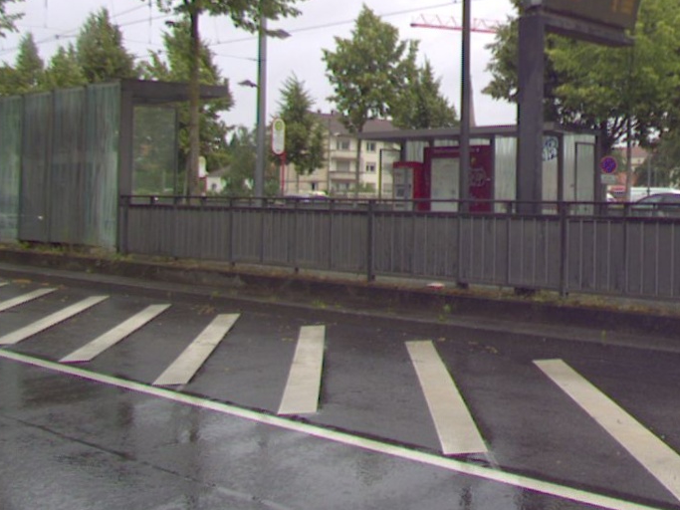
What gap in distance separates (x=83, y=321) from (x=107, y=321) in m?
0.32

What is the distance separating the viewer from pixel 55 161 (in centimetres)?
1799

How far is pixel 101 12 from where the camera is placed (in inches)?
2677

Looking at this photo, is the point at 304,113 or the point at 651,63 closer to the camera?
the point at 651,63

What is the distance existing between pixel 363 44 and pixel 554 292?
65.7ft

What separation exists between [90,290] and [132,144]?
2.53 metres

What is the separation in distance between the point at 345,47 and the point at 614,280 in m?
20.6

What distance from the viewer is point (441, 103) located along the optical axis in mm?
44801

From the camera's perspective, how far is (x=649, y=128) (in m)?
36.4

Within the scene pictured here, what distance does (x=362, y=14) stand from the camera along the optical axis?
2873 cm

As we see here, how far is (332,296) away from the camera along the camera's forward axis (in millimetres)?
11854

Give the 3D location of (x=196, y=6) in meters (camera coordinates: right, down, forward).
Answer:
(-1.93, -3.33, 14.03)

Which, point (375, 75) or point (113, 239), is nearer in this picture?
point (113, 239)

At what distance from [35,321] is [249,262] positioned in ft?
8.54

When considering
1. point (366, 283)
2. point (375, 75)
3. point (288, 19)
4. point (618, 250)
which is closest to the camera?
point (618, 250)

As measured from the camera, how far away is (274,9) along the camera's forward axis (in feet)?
48.3

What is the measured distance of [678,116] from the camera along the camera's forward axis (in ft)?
109

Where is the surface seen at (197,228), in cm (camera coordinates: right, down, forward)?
(-192, -38, 1447)

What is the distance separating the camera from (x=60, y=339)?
10667 mm

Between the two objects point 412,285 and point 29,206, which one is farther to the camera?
point 29,206

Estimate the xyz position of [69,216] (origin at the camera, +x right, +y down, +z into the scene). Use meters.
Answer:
(-4.37, -0.65, 17.61)

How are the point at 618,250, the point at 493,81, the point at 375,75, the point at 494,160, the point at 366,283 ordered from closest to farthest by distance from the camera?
the point at 618,250 → the point at 366,283 → the point at 494,160 → the point at 375,75 → the point at 493,81

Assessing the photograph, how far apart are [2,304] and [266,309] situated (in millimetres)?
4060
